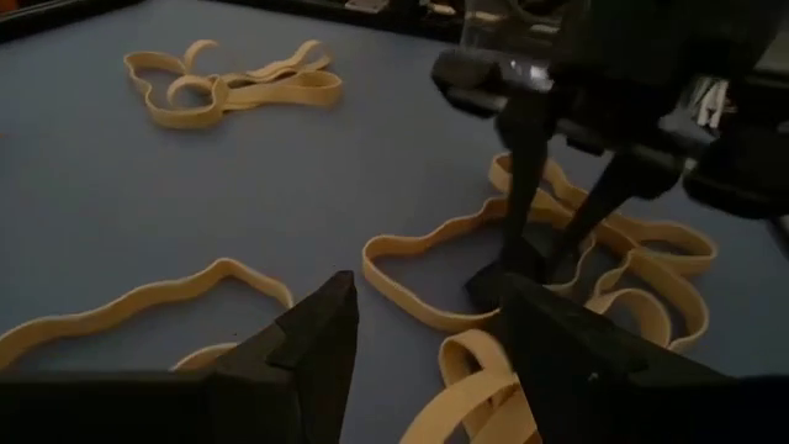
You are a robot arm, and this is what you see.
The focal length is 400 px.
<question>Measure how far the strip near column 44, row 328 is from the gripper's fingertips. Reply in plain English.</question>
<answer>Measured at the fingertips, my distance to the strip near column 44, row 328 is 18.1 centimetres.</answer>
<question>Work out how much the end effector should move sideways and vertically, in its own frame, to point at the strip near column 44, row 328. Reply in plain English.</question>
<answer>The in-plane displacement from the gripper axis to the strip near column 44, row 328 amounts to 16.6 centimetres to the left and 4.7 centimetres down.</answer>
